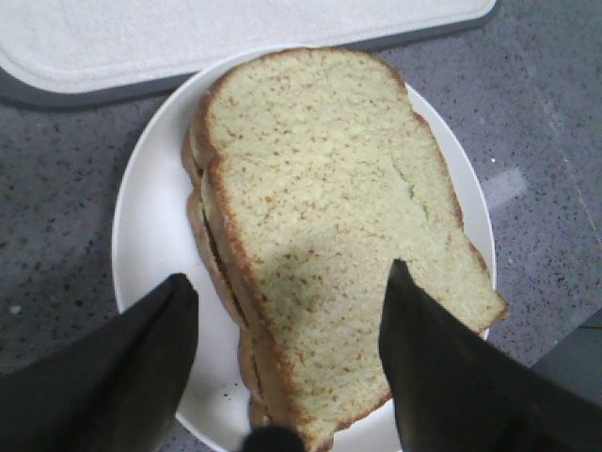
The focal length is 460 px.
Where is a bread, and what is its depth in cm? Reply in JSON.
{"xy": [316, 169], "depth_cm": 18.3}
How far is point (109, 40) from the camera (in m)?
0.191
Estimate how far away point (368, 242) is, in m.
0.187
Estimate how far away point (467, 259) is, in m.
0.207
